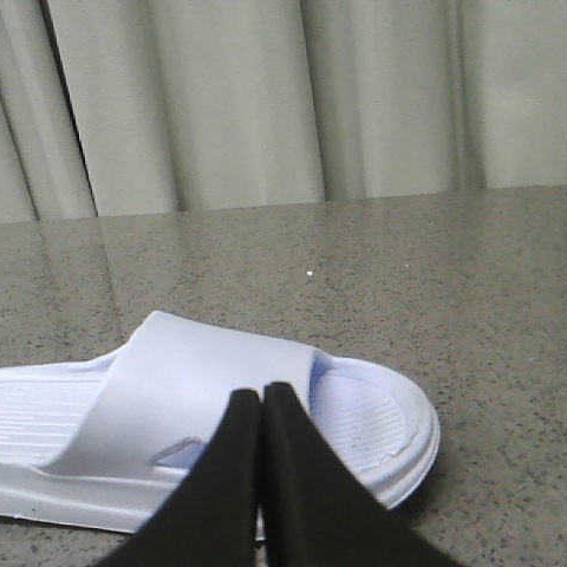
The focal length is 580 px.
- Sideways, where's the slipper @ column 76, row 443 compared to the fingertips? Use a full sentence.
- The TCP must translate sideways to align with the slipper @ column 76, row 443, by 67mm to the left.
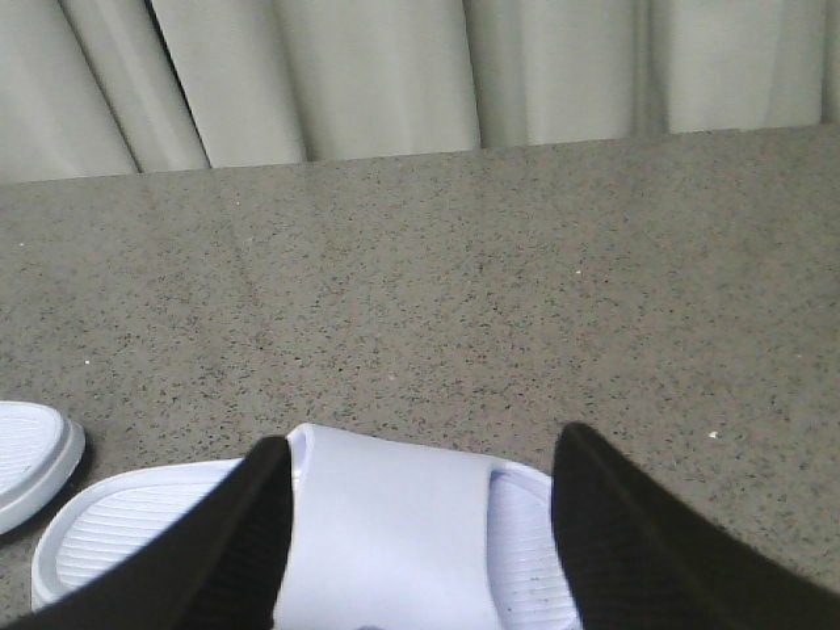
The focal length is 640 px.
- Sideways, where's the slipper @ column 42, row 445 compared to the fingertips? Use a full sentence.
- The TCP must translate sideways to align with the slipper @ column 42, row 445, by 190mm to the left.
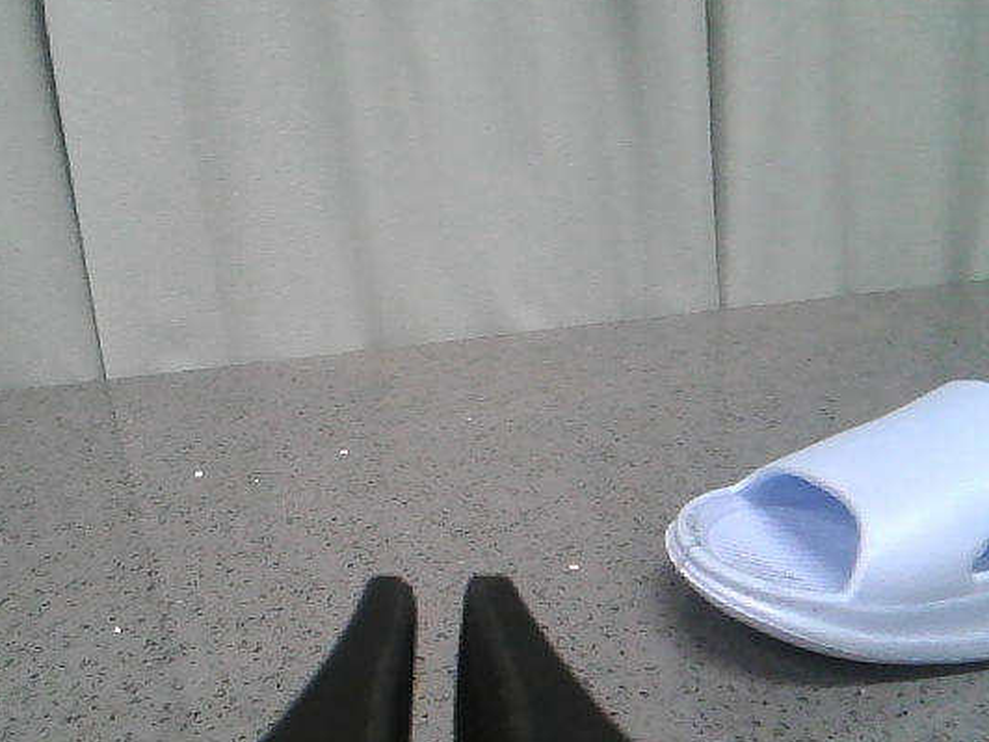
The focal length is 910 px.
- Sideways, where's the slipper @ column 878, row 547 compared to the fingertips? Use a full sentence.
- The TCP must translate sideways to align with the slipper @ column 878, row 547, by 127mm to the right.
